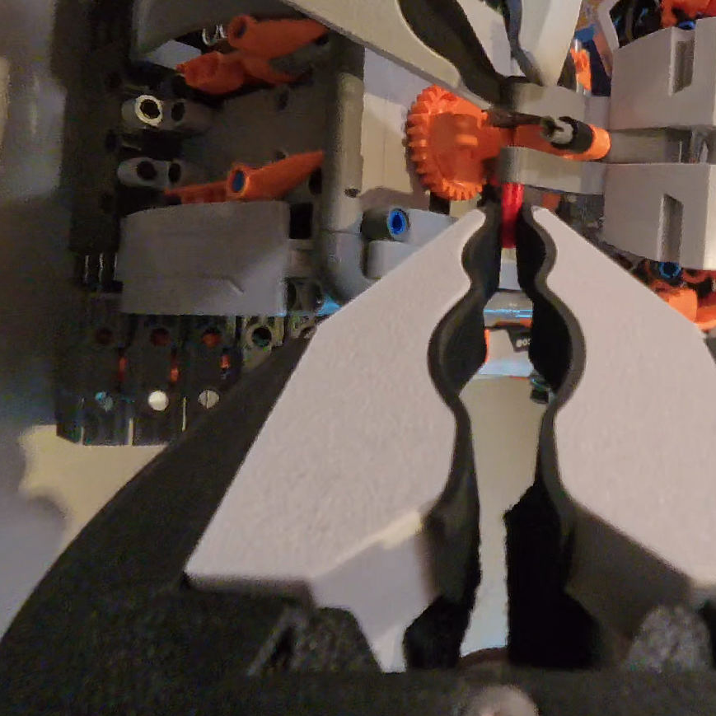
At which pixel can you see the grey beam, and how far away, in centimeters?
(528, 95), 12.9 centimeters

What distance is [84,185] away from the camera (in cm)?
19.8

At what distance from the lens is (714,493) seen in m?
0.07

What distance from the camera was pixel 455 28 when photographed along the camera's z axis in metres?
0.12

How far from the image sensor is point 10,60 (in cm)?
20.0

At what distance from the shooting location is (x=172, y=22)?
163 millimetres

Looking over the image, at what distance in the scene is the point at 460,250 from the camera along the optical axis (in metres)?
0.11

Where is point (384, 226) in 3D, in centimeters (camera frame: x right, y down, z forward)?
(0.7, -2.8, 13.7)

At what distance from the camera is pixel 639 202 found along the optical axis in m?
0.13

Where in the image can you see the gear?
(444,142)

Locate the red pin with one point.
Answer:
(512, 203)

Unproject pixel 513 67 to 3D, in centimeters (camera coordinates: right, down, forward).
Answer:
(3.8, -7.1, 14.8)

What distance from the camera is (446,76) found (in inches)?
4.56
